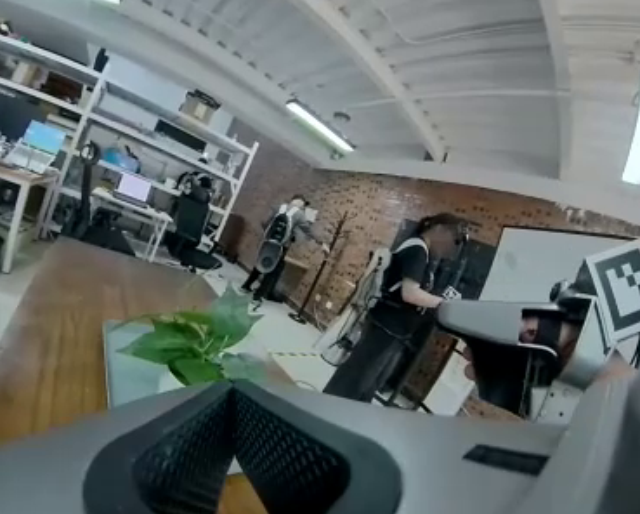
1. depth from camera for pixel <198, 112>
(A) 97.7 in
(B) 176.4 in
(A) 97.7 in
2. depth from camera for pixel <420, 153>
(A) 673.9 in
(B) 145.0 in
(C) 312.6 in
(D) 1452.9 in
(B) 145.0 in
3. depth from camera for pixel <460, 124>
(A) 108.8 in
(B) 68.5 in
(A) 108.8 in
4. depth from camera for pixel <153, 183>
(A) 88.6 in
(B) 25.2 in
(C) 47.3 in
(A) 88.6 in
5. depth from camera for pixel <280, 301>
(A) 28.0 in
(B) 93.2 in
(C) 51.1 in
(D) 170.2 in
(D) 170.2 in
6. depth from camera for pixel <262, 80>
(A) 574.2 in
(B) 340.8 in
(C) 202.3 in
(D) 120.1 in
(D) 120.1 in
